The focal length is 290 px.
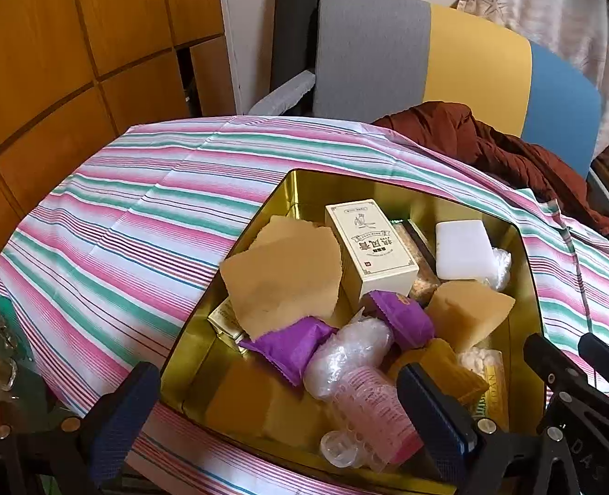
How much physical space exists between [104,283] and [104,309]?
0.039 metres

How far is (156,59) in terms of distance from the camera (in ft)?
2.389

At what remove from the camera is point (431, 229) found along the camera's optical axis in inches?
12.10

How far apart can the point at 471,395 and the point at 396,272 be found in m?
0.109

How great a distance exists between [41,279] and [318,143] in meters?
0.478

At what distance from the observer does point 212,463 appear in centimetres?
15.3

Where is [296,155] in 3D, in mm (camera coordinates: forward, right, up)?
(433, -11, 145)

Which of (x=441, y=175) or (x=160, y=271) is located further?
(x=441, y=175)

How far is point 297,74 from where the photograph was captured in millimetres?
966

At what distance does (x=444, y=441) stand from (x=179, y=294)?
258 millimetres

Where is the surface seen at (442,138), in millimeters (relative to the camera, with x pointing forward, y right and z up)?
(504, 285, 228)

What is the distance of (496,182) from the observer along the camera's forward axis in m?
0.394

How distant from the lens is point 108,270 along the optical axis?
278mm

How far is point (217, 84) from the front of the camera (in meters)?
1.121

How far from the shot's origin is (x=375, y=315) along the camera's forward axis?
20.6cm

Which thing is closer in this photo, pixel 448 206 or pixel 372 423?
pixel 372 423

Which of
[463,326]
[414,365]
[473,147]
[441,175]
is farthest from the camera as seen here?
[473,147]

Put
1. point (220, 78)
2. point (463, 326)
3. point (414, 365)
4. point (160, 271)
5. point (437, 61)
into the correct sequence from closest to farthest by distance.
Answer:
1. point (414, 365)
2. point (463, 326)
3. point (160, 271)
4. point (437, 61)
5. point (220, 78)

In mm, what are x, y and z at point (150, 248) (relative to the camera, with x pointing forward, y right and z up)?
(303, -183, 2)

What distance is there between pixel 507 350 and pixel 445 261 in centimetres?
11.1

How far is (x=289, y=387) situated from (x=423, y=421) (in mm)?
140

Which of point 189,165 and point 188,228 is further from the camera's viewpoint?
point 189,165

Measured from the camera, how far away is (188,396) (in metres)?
0.188
